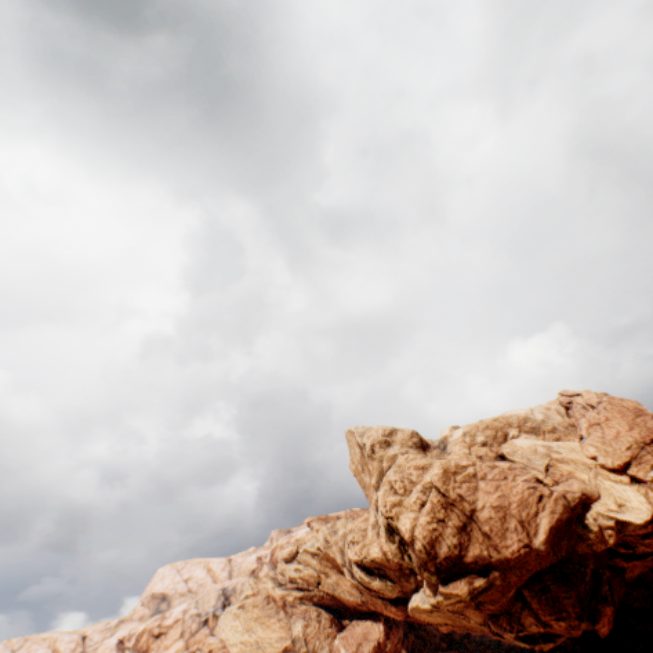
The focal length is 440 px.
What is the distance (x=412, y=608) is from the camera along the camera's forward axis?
6809 cm

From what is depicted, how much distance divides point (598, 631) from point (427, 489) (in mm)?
28836

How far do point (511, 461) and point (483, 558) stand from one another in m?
13.9

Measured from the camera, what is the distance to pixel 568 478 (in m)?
54.4

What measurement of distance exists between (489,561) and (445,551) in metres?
4.98

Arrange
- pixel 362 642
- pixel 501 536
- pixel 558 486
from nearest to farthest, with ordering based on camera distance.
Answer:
pixel 501 536 → pixel 558 486 → pixel 362 642

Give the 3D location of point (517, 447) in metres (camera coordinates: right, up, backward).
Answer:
(26.96, -17.60, -59.61)

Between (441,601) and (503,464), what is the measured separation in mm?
18302

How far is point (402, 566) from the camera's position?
223 ft

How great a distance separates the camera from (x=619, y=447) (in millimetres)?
55015

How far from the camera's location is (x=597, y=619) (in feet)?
166

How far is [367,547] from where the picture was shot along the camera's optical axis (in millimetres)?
71310

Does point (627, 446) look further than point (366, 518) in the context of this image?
No

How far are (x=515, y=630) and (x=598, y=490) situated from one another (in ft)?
67.1

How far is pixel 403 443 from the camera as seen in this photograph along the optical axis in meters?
65.0

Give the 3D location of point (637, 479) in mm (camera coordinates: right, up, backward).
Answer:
(39423, -19848, -52524)

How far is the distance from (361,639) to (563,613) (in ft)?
127

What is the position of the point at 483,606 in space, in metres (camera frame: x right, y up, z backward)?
(19.37, -34.62, -51.37)

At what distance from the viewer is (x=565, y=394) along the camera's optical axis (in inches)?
2812

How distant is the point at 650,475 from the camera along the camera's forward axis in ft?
156

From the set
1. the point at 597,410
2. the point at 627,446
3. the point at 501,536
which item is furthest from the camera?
the point at 597,410

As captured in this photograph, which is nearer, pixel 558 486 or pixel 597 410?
pixel 558 486

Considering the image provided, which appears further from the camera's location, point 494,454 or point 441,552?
point 494,454
